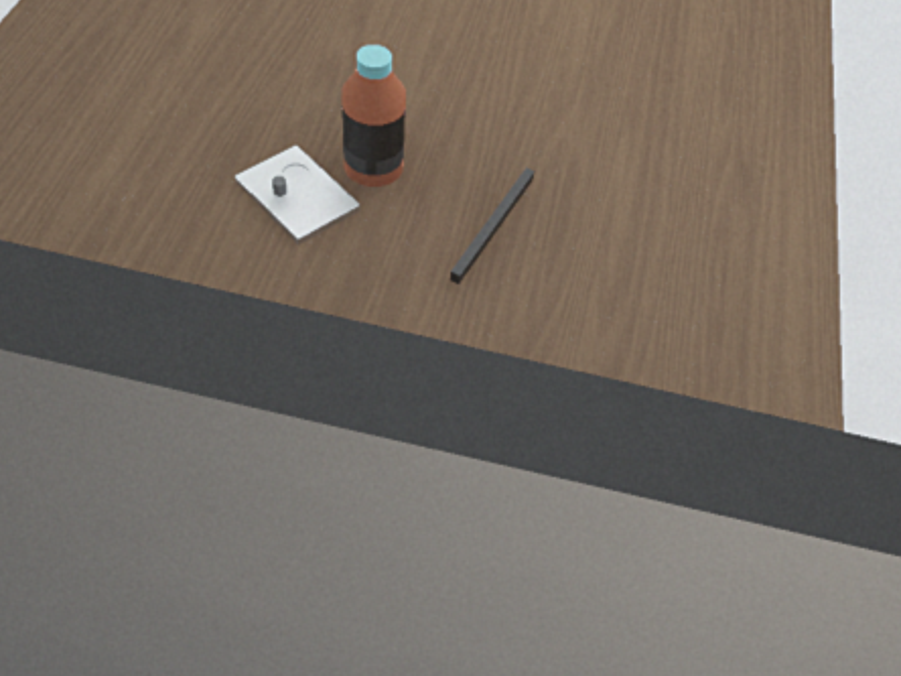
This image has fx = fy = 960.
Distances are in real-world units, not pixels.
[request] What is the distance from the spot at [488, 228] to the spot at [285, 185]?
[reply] 7.5 in
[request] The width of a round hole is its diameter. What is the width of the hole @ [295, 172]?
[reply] 1.0 in
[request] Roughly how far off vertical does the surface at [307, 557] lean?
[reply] 0°
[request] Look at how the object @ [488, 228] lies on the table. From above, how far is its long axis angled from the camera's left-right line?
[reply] 62°
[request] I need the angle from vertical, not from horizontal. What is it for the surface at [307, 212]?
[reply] 90°
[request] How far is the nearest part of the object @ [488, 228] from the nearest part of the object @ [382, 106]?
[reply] 4.1 in
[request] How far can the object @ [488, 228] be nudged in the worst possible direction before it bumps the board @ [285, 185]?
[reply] 4.4 in
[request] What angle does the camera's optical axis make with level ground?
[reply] 54°
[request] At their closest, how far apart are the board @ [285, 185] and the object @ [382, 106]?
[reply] 0.8 in
